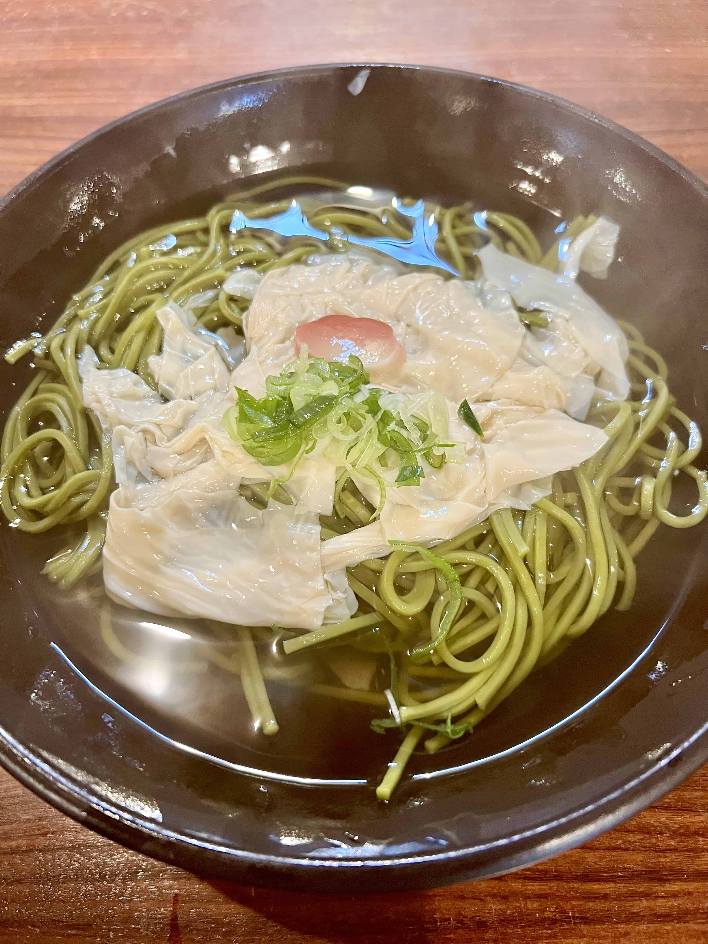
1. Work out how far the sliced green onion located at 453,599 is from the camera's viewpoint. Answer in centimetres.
20.5 centimetres.
